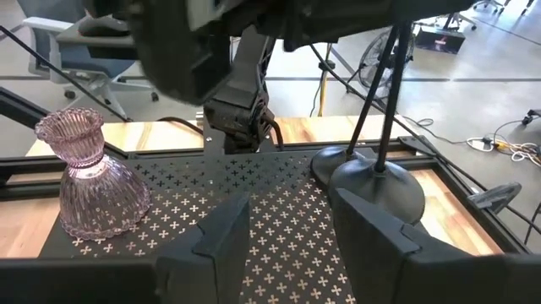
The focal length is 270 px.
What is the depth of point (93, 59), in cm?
162.1
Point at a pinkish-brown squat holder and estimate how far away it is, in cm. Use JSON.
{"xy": [88, 177], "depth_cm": 19.7}
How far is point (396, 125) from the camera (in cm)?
60.3
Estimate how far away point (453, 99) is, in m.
2.579
